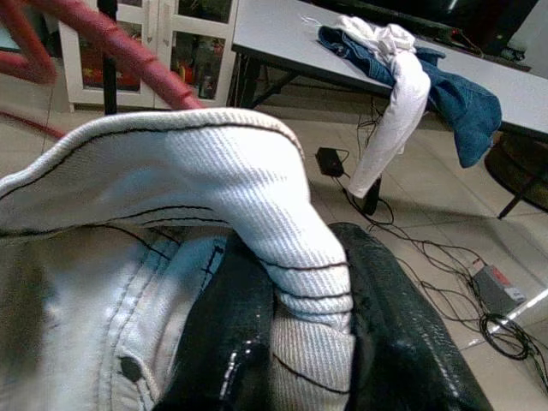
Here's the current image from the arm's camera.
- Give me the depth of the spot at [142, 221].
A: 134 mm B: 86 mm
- B: 86 mm
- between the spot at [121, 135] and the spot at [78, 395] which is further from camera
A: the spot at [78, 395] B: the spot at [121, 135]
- A: the spot at [78, 395]
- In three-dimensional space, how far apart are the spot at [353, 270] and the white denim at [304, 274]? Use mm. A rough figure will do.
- 14 mm
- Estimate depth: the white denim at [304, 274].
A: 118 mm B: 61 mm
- B: 61 mm
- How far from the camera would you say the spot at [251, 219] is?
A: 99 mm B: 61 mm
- B: 61 mm
